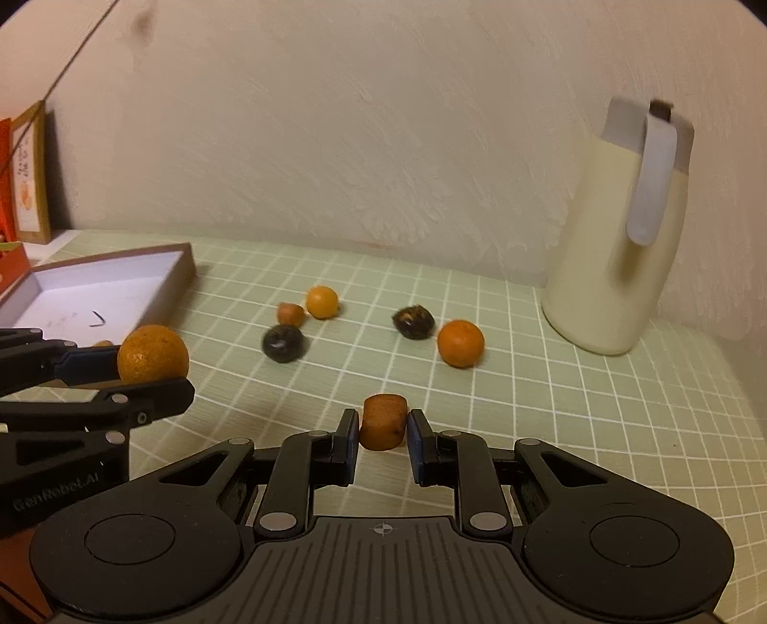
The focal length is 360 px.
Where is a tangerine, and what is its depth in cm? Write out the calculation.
Position in the image: (320, 297)
Opposite edges: (322, 285), (322, 319)
Size in the image = 319 - 285 = 34 px
True size ≈ 3.4 cm
Depth = focal length · true size / size in the image = 360 · 3.4 / 34 = 36.0 cm
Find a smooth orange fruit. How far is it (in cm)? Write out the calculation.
Position in the image: (459, 341)
Opposite edges: (460, 319), (460, 367)
Size in the image = 367 - 319 = 48 px
True size ≈ 4.2 cm
Depth = focal length · true size / size in the image = 360 · 4.2 / 48 = 31.5 cm
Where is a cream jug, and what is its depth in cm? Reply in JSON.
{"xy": [616, 250], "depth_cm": 27.7}
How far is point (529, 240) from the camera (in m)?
0.43
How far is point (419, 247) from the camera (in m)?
0.48
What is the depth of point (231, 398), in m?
0.28
